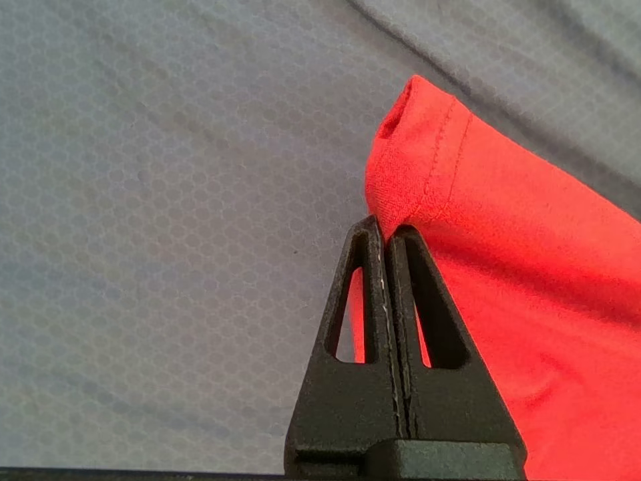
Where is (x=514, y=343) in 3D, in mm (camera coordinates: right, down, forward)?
(95, 51, 208)

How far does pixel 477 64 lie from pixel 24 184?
0.819ft

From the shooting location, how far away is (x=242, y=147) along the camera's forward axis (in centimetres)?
23.1

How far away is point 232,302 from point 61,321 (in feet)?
0.264

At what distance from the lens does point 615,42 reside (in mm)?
264

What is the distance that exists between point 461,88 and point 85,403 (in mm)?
258

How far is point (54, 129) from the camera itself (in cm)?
22.3

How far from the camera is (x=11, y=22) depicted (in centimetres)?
22.8

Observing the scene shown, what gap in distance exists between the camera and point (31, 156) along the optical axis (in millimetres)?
221

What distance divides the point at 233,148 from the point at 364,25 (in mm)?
104

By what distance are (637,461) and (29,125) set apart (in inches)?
13.68

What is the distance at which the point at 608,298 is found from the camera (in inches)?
8.04

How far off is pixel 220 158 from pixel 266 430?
0.454 ft

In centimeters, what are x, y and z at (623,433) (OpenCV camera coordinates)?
(15.3, 9.8, 21.0)

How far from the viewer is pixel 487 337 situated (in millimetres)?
206

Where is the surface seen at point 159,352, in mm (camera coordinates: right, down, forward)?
(-78, 54, 215)

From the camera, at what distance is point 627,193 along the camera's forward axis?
0.836 feet

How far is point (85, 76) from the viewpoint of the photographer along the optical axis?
228mm
